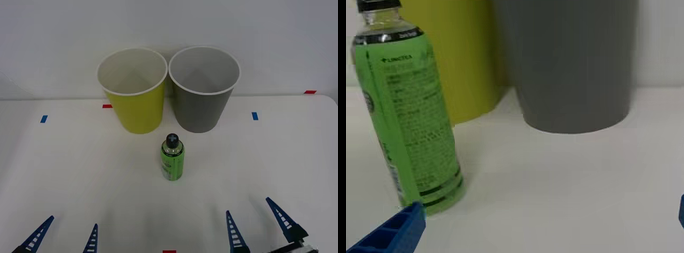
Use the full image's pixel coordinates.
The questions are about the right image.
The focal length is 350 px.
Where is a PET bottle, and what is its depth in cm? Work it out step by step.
Position in the image: (407, 111)
Edges: (367, 105), (440, 86)
Size in the image = √((440 - 367)² + (105 - 86)²) = 75 px
Physical size ≈ 6.1 cm
Depth = focal length × physical size / size in the image = 350 × 6.1 / 75 = 28.5 cm
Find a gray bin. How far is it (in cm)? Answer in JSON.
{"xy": [572, 31], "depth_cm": 38.5}
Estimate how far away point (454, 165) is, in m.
0.33
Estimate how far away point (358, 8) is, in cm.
26.2
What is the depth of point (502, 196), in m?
0.34
